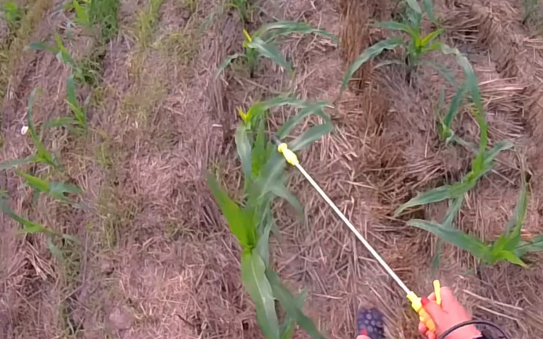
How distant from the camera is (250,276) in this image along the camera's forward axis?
799mm

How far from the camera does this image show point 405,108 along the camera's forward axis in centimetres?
136.8

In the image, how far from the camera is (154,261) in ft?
4.006

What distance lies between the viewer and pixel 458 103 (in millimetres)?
1205

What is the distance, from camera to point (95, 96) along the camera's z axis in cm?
161.6

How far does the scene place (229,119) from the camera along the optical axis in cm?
143.2

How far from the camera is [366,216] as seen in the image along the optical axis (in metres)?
1.288

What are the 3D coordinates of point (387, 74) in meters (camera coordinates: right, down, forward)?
(0.447, -0.392, 1.424)

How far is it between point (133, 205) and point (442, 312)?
42.59 inches

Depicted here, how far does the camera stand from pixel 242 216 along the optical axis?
95.8 centimetres

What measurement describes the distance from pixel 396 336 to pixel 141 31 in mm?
1637

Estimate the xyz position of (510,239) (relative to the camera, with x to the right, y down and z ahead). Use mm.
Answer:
(659, 187, 875)

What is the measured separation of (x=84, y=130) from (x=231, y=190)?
2.550ft

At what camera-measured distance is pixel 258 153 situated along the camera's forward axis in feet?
3.847

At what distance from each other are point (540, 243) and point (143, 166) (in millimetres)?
1354

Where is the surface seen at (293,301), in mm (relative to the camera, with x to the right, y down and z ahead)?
(49, 335, 921)
